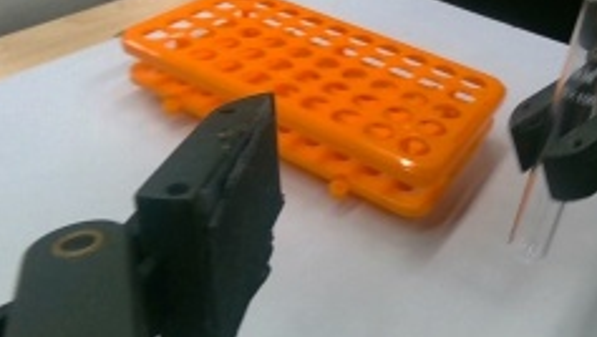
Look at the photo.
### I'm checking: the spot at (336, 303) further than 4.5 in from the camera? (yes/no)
yes

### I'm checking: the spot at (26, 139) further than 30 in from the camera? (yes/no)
no

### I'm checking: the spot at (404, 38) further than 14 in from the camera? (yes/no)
yes

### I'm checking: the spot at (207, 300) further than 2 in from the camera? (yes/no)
yes

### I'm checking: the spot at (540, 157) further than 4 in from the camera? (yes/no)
yes

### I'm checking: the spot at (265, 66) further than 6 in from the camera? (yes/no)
yes

